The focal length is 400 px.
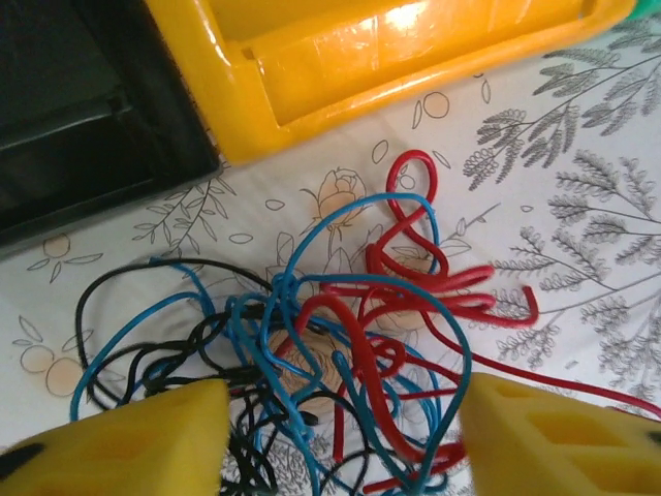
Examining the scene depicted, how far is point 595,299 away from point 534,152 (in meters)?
0.06

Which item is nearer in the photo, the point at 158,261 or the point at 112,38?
the point at 112,38

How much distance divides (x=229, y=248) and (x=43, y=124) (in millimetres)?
62

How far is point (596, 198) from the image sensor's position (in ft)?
0.48

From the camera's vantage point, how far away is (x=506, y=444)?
0.07 meters

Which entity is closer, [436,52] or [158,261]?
[436,52]

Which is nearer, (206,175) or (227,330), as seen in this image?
(206,175)

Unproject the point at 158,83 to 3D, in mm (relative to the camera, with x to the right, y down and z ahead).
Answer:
(-35, -33, 79)

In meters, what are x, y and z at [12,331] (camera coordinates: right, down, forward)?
(-0.101, 0.026, 0.125)

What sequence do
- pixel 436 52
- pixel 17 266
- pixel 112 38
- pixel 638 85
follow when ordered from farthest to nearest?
1. pixel 638 85
2. pixel 17 266
3. pixel 436 52
4. pixel 112 38

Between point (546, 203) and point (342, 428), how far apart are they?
0.11 meters

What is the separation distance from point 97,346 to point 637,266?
0.631 feet

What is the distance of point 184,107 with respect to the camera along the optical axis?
3.33 inches

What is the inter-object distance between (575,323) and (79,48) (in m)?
0.19

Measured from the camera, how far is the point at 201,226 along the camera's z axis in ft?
0.43

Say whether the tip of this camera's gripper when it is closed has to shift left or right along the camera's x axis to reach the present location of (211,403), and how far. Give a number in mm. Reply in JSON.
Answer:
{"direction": "left", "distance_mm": 28}

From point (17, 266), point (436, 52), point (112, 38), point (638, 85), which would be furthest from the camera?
point (638, 85)

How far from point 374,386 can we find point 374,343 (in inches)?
1.90

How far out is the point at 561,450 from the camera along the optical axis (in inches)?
2.35

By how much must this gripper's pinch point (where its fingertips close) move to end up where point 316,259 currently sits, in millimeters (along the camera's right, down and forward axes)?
(-8, -31, 41)

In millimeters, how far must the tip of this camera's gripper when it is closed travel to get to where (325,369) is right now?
44

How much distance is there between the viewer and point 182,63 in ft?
0.26

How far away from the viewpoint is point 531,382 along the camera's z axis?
0.14 metres

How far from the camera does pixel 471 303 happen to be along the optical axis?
14.0 centimetres

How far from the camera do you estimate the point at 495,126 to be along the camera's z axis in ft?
0.46

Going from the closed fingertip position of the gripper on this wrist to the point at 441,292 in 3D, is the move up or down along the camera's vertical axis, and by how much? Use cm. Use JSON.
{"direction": "up", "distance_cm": 1.9}

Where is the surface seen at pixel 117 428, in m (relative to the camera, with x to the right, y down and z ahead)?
(-0.039, 0.033, 0.072)
